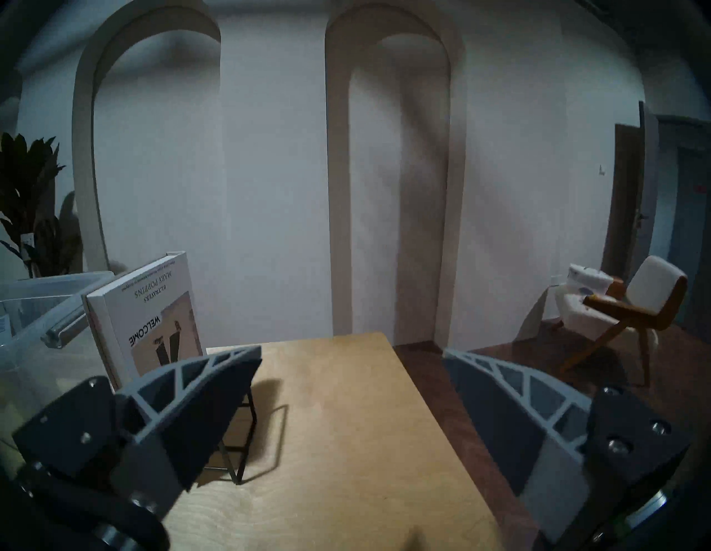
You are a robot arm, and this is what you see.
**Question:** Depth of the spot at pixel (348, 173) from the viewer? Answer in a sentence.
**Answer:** The estimated depth of the spot at pixel (348, 173) from the camera is 155.2 cm.

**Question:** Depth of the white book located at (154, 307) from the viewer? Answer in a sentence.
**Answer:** The estimated depth of the white book located at (154, 307) from the camera is 28.4 cm.

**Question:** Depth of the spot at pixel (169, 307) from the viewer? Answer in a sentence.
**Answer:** The estimated depth of the spot at pixel (169, 307) from the camera is 31.5 cm.

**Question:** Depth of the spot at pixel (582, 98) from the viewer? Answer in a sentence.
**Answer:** The estimated depth of the spot at pixel (582, 98) from the camera is 177.8 cm.

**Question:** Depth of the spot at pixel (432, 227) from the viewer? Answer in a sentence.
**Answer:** The estimated depth of the spot at pixel (432, 227) from the camera is 177.1 cm.

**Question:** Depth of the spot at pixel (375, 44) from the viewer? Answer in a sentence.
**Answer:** The estimated depth of the spot at pixel (375, 44) from the camera is 136.6 cm.

